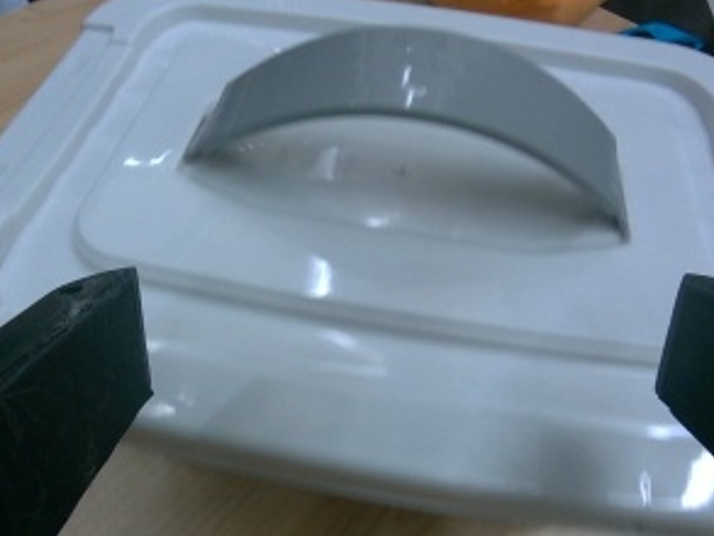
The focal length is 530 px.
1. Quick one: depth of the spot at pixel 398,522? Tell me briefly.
0.222 m.
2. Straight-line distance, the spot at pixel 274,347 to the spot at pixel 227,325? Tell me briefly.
0.013 m
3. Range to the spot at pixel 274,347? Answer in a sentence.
The spot at pixel 274,347 sits about 0.128 m away.
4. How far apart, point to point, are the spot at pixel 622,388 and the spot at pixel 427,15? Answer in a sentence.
It comes to 0.171 m.
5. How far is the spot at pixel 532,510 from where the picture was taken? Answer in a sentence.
The camera is 0.110 m from the spot at pixel 532,510.
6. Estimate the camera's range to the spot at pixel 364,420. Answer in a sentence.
Its depth is about 0.117 m.
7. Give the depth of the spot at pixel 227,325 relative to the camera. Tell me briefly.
0.132 m from the camera.
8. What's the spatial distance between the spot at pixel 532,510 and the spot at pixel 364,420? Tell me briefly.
0.040 m
